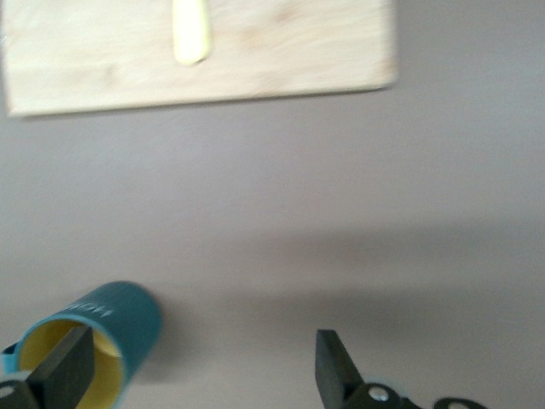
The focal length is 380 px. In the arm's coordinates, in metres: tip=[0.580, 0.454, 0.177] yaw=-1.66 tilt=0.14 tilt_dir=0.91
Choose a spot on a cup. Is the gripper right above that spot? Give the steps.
Cup: at (121, 311)
Spot straight below the gripper: (244, 258)
Error right in the image ≈ -0.094 m
Error up in the image ≈ -0.034 m
Image right, in the arm's axes = (cos(yaw), sin(yaw)) = (cos(-1.66), sin(-1.66)) = (-0.089, -0.996)
Image up, in the arm's axes = (-sin(yaw), cos(yaw)) = (0.996, -0.089)
Move = error right × image right + error up × image up = -0.094 × (-0.089, -0.996) + (-0.034) × (0.996, -0.089) = (-0.025, 0.097) m
New position = tip + move = (0.580, 0.454) + (-0.025, 0.097) = (0.555, 0.551) m
Distance to move = √((-0.025)² + 0.097²) = 0.100 m
Lined up (within 0.02 m)? 0.100 ≥ 0.02, so no
